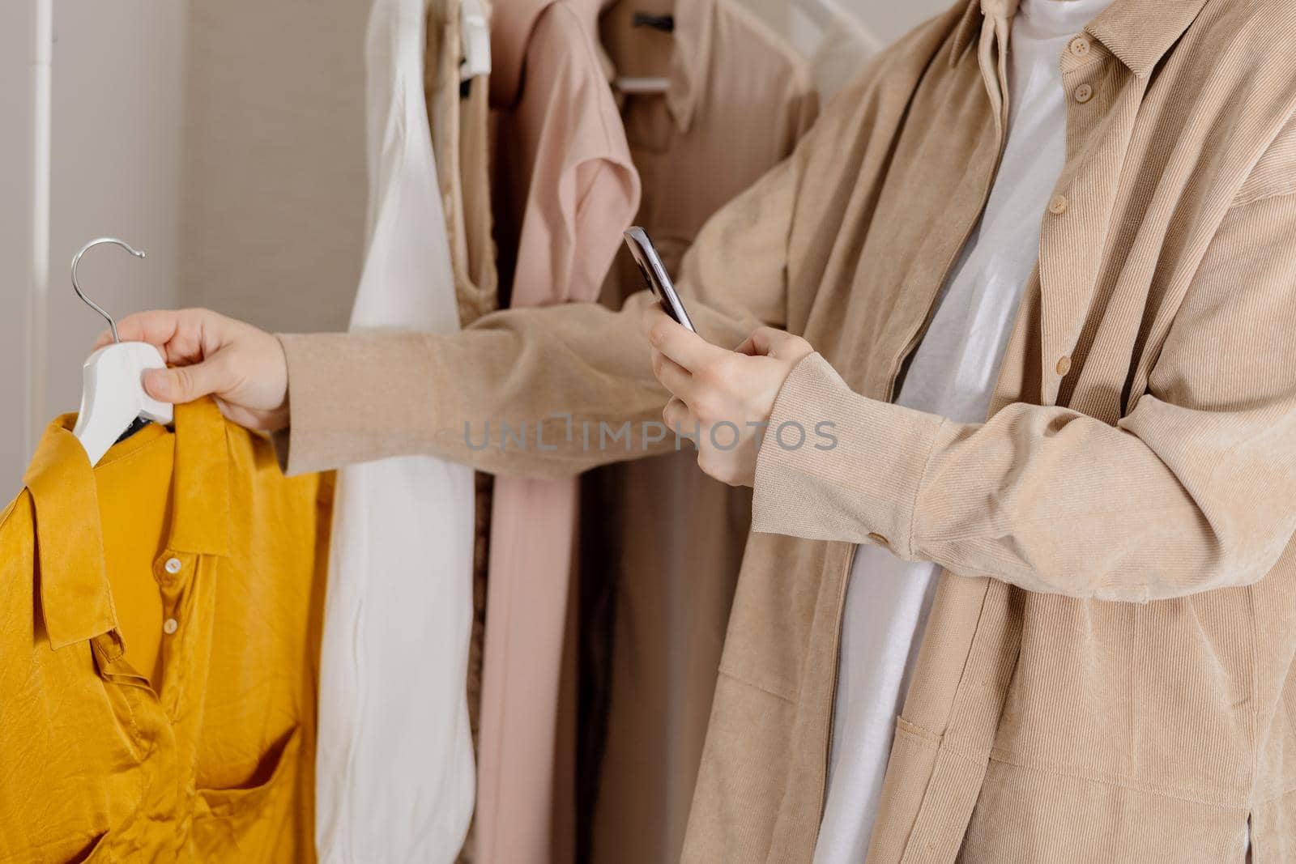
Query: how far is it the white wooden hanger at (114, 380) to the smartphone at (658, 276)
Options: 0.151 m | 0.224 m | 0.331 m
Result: 0.331 m
